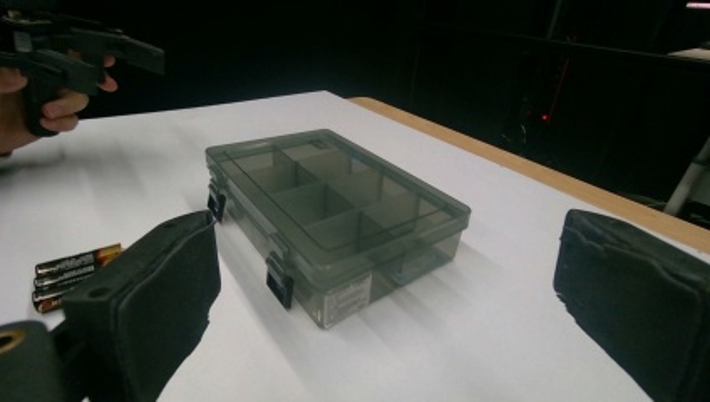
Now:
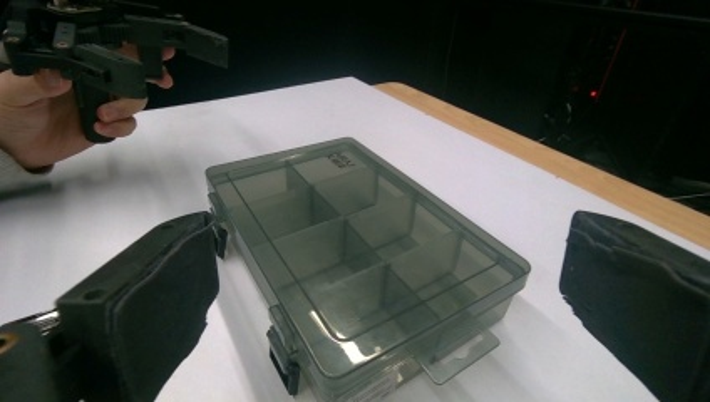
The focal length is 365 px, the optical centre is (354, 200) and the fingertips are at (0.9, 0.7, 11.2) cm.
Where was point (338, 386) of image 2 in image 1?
[326, 279]
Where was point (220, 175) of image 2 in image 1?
[220, 153]
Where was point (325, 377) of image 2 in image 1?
[316, 270]
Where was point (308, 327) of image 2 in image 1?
[303, 242]
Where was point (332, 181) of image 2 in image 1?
[313, 159]
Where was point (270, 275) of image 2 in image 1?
[268, 214]
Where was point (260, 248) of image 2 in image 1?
[258, 198]
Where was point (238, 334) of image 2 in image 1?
[238, 273]
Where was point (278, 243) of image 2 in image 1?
[273, 196]
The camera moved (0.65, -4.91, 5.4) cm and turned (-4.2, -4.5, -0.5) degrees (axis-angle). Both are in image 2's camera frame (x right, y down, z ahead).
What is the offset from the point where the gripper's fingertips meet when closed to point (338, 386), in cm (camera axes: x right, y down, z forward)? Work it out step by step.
In image 1: (326, 279)
Lens distortion: small
Without the rotation = (326, 279) rotated by (4.2, 4.5, 0.5) degrees = (354, 251)
Parallax in y = 251 - 386 = -135 px
Pixels from centre = 251 - 200 = 51 px
Depth = (focal length · move down - pixels from centre · move ahead) / parallax = (365 · (-4.91) - 51 · 5.4) / (-135) = (-1792.15 - 275.4) / (-135) = -2067.55 / (-135) = 15.3 cm
Right of the camera = (x - centre x) · depth / focal length = (338 - 354) · 15.3 / 365 = -0.7 cm
Down from the camera = (y - centre y) · depth / focal length = (386 - 200) · 15.3 / 365 = 7.8 cm
Offset = (right, down, depth) - fingertips = (-0.7, 7.8, 15.3) - (0.9, 0.7, 11.2) = (-1.6, 7.1, 4.1) cm
Is that point where the fingertips would close? no
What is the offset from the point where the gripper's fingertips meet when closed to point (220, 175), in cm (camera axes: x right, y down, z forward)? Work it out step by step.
In image 1: (220, 153)
Lens distortion: small
Without the rotation = (220, 153) rotated by (4.2, 4.5, 0.5) degrees = (251, 126)
Parallax in y = 126 - 175 = -49 px
Pixels from centre = 126 - 200 = -74 px
Depth = (focal length · move down - pixels from centre · move ahead) / parallax = (365 · (-4.91) - (-74) · 5.4) / (-49) = (-1792.15 - (-399.6)) / (-49) = -1392.55 / (-49) = 28.4 cm
Right of the camera = (x - centre x) · depth / focal length = (220 - 354) · 28.4 / 365 = -10.4 cm
Down from the camera = (y - centre y) · depth / focal length = (175 - 200) · 28.4 / 365 = -1.9 cm
Offset = (right, down, depth) - fingertips = (-10.4, -1.9, 28.4) - (0.9, 0.7, 11.2) = (-11.3, -2.6, 17.2) cm
Is that point where the fingertips would close? no
